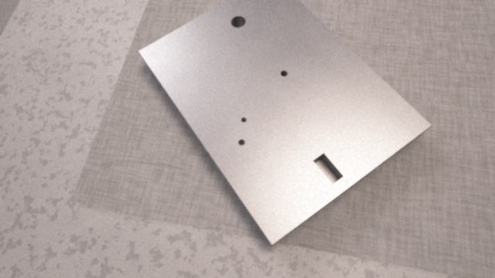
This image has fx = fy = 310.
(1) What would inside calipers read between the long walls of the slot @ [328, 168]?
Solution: 0.4 in.
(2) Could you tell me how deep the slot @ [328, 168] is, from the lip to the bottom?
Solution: 0.6 in.
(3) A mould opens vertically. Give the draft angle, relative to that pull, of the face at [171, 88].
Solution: 89°.
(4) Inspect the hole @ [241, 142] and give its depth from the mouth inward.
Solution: 0.3 in.
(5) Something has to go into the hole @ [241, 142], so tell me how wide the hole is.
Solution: 0.2 in.
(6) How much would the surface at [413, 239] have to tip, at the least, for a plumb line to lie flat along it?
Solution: 90°.
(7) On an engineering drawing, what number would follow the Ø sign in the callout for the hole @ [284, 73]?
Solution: 0.2 in.
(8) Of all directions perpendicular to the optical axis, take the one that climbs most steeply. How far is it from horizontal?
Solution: 22°.
